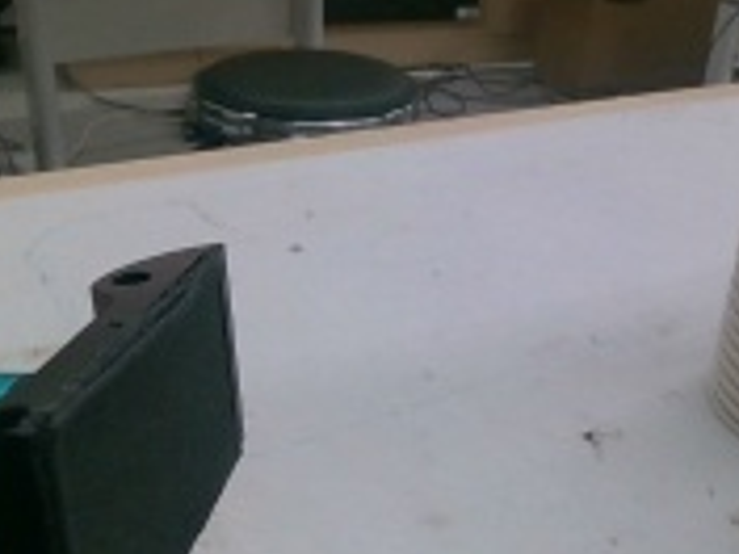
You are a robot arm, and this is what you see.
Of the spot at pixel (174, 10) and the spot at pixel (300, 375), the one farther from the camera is the spot at pixel (174, 10).
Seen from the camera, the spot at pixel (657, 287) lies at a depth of 36 centimetres.
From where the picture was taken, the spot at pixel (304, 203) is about 42 centimetres away.
